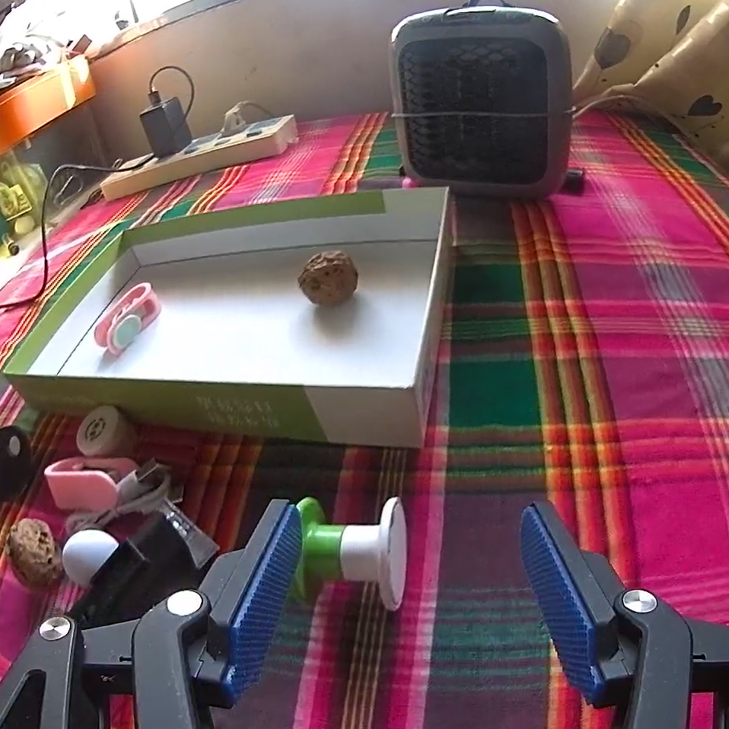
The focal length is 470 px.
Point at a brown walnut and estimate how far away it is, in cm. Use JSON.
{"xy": [329, 279], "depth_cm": 22.3}
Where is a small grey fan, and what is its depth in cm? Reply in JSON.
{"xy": [479, 110], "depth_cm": 24.8}
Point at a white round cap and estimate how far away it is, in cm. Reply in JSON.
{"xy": [103, 431], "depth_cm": 17.9}
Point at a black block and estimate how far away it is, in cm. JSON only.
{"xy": [144, 567], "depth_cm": 13.1}
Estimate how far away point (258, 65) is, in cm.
49.5
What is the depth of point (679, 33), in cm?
33.0
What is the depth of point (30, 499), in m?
0.181
